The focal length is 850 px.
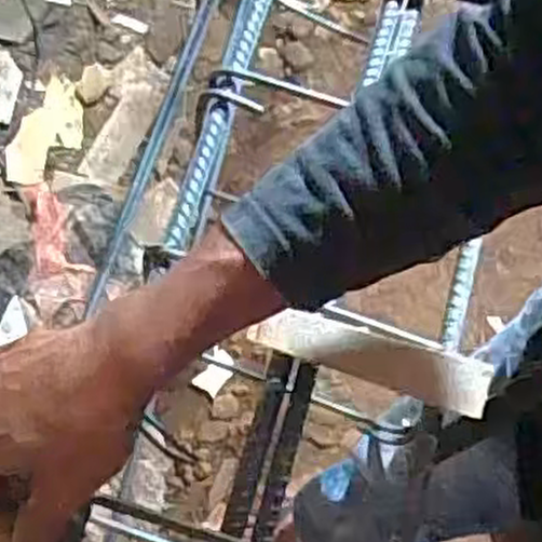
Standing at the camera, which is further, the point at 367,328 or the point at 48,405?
the point at 367,328

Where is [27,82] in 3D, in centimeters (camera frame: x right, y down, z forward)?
(-43.1, -33.2, 150.4)

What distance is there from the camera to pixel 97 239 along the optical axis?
1395 mm

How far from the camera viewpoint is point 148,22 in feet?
5.146

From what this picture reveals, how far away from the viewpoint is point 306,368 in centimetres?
51.1

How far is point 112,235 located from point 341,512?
596 mm

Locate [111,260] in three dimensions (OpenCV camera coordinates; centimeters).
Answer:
(-26.2, -1.7, 139.2)

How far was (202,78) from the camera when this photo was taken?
151.4cm

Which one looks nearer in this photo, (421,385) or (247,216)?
(247,216)

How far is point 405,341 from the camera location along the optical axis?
1.690 feet

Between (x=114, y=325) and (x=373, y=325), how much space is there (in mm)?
183

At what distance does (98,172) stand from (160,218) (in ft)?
0.440

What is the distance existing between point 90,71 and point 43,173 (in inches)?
8.23

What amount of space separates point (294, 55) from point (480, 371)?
1.114m

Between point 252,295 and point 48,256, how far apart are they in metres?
1.024

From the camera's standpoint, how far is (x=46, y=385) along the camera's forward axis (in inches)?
15.23

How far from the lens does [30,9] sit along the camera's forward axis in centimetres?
156.6

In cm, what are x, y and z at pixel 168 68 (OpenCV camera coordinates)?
(-18.3, -35.8, 153.7)

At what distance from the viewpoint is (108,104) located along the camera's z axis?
4.969 feet

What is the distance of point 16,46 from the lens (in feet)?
5.053

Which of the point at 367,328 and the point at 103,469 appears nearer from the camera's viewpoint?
the point at 103,469
